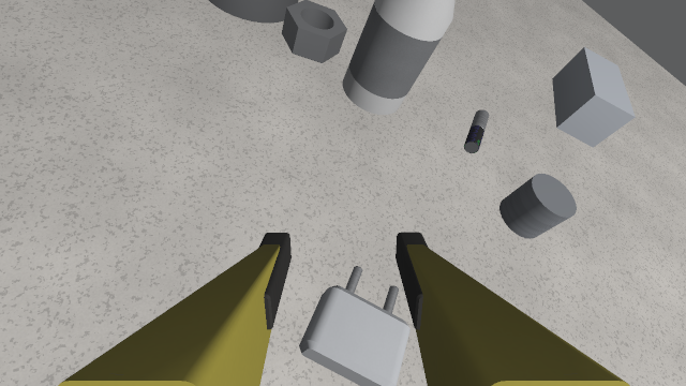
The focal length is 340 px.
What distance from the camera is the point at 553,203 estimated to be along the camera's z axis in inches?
7.91

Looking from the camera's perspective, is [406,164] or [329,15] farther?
[329,15]

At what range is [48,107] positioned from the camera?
16.3 centimetres

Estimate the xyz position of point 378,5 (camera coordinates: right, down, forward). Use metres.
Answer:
(0.020, -0.105, 0.193)

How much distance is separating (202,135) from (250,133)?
2.5 cm

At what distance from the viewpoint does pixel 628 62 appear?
1.552ft

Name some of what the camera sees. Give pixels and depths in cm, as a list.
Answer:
- bottle (394,52): 19.9 cm
- nut (310,36): 23.3 cm
- block (591,98): 28.2 cm
- battery (476,132): 24.7 cm
- charger (357,336): 13.2 cm
- cylinder (537,206): 20.0 cm

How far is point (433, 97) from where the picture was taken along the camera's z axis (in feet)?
0.894

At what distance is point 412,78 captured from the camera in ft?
0.718

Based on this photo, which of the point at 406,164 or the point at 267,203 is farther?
the point at 406,164

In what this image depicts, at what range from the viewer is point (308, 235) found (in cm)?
17.0

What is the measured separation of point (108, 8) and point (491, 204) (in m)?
0.270

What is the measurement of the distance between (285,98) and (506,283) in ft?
0.563

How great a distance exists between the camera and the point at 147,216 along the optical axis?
0.492ft

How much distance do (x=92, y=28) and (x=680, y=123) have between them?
0.588 meters

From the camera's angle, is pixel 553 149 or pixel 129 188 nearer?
pixel 129 188

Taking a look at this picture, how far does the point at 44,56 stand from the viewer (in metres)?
0.177

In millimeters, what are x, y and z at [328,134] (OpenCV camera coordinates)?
(-9, -36, 213)
